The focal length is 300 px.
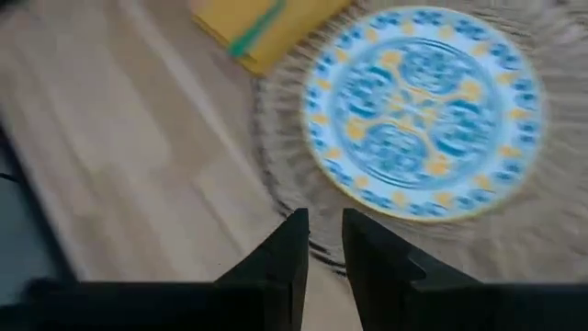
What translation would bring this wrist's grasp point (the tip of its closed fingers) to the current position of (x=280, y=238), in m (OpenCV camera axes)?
(-0.015, 0.000, -0.032)

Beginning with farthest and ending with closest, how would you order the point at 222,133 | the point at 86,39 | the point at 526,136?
1. the point at 86,39
2. the point at 222,133
3. the point at 526,136

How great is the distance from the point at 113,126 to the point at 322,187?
0.802ft

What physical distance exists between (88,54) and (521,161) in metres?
0.48

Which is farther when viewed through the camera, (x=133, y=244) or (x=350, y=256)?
(x=133, y=244)

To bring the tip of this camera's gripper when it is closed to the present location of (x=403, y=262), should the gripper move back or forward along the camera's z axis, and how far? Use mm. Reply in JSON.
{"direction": "back", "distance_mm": 44}

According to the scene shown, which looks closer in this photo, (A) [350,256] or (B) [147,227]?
(A) [350,256]

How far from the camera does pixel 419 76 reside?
0.934 ft

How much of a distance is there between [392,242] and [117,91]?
14.65 inches

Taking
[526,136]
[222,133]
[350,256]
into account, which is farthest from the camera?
[222,133]

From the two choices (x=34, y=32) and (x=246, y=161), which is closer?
(x=246, y=161)

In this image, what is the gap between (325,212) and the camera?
27.2cm

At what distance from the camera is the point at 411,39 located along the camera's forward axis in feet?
0.96

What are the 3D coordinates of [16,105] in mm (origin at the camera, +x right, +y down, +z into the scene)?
(-341, -75, 358)

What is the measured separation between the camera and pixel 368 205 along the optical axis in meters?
0.25

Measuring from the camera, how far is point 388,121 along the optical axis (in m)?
0.28

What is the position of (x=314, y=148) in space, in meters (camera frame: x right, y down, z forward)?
(0.016, -0.017, 0.269)

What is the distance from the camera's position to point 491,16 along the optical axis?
0.30 meters

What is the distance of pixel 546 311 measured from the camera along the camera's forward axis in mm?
35

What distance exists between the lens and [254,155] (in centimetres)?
29.9

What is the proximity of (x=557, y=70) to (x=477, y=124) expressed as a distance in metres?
0.10

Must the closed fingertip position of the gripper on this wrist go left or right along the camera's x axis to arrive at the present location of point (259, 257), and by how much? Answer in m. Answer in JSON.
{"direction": "left", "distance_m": 0.019}

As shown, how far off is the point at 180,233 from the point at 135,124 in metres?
0.14

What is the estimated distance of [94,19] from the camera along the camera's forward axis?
382 millimetres

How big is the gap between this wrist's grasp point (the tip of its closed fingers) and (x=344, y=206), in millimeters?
166

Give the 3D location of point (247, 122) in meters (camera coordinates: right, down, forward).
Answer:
(-0.051, -0.046, 0.309)

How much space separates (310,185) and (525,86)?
0.689 ft
